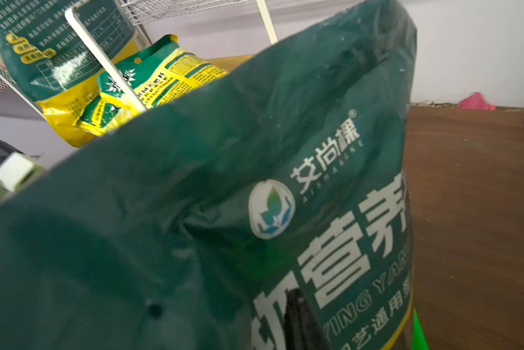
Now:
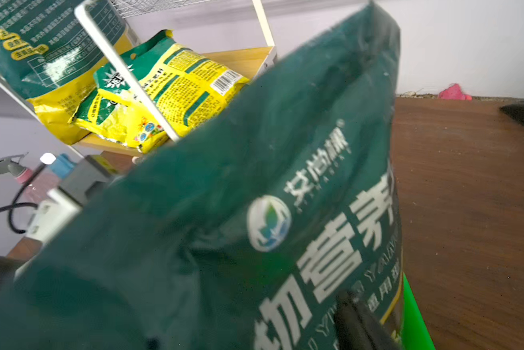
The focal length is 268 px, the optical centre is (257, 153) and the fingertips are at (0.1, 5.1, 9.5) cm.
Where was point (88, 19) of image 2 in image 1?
[75, 21]
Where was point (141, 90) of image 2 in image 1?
[134, 96]
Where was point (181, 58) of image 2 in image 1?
[182, 63]
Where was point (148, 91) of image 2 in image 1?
[147, 95]
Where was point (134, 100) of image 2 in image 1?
[133, 105]
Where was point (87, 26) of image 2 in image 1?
[77, 27]
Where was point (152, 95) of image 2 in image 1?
[151, 100]
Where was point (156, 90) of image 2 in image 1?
[154, 95]
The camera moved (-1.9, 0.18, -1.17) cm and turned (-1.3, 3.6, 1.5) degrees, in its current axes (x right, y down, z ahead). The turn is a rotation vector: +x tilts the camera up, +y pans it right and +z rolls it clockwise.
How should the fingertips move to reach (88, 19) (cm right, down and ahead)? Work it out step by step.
Match in image 1: (75, 21)
Lens distortion: small
Corrected for the turn = (75, 21) rotated by (1.3, -3.6, -1.5) degrees = (43, 12)
Disparity in x = 43 - 88 = -45 px
Pixels from centre = 43 - 257 = -214 px
Depth = (focal length * move right - pixels from centre * move ahead) / disparity = (268 * (-1.9) - (-214) * (-1.17)) / (-45) = (-509.2 - 250.38) / (-45) = -759.58 / (-45) = 16.9 cm
Right of the camera ~ -10.7 cm
Down from the camera ~ -7.9 cm
From the fingertips = (right, down, depth) - fingertips = (-10.7, -7.9, 16.9) - (0.1, 5.1, 9.5) = (-10.8, -13.0, 7.4) cm
If I closed now, would that point be between the fingertips? no
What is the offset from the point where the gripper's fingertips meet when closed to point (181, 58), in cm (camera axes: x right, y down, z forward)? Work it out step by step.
Match in image 1: (182, 63)
Lens distortion: small
Corrected for the turn = (182, 63) rotated by (1.3, -3.6, -1.5) degrees = (160, 57)
Disparity in x = 160 - 181 = -21 px
Pixels from centre = 160 - 257 = -97 px
Depth = (focal length * move right - pixels from centre * move ahead) / disparity = (268 * (-1.9) - (-97) * (-1.17)) / (-21) = (-509.2 - 113.49) / (-21) = -622.69 / (-21) = 29.7 cm
Right of the camera ~ -8.4 cm
Down from the camera ~ -9.8 cm
From the fingertips = (right, down, depth) - fingertips = (-8.4, -9.8, 29.7) - (0.1, 5.1, 9.5) = (-8.5, -14.9, 20.2) cm
If I closed now, would that point be between the fingertips? no
